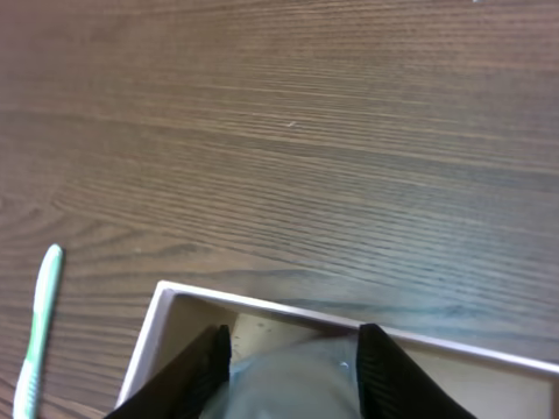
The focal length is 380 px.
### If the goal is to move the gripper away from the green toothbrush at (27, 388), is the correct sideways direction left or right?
right

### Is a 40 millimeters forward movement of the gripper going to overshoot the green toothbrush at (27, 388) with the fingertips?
no

